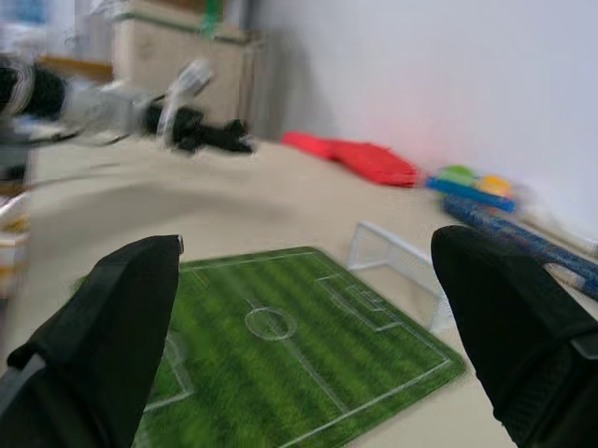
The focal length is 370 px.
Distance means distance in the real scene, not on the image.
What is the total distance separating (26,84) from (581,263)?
25.67 inches

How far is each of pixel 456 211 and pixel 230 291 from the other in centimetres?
46.4

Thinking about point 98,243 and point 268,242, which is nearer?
point 98,243

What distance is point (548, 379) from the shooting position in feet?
0.203

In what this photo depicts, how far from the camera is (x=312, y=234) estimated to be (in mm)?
446

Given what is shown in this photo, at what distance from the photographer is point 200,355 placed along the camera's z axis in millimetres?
231

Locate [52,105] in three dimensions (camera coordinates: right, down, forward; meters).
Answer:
(-0.259, -0.125, 0.395)

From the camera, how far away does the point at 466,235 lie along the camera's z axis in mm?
84

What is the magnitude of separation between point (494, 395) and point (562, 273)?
1.574ft

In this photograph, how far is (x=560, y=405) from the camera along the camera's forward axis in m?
0.061

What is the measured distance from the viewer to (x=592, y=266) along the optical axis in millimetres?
436

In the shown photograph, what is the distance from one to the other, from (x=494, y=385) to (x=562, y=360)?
2.0 cm

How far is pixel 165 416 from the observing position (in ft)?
0.611

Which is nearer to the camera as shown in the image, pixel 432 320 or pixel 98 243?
pixel 432 320

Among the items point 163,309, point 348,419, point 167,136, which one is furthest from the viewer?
point 167,136

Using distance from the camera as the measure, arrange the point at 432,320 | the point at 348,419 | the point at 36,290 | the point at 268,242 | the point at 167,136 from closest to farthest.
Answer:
the point at 348,419
the point at 36,290
the point at 432,320
the point at 268,242
the point at 167,136

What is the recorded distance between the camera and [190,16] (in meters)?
1.092

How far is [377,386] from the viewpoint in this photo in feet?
0.762

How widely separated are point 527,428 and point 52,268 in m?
0.320

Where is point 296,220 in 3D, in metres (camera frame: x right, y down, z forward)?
(0.004, -0.002, 0.478)

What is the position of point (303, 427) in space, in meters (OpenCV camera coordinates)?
(0.005, 0.110, 0.195)

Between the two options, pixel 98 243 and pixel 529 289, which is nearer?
pixel 529 289

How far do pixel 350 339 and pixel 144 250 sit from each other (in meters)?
0.223
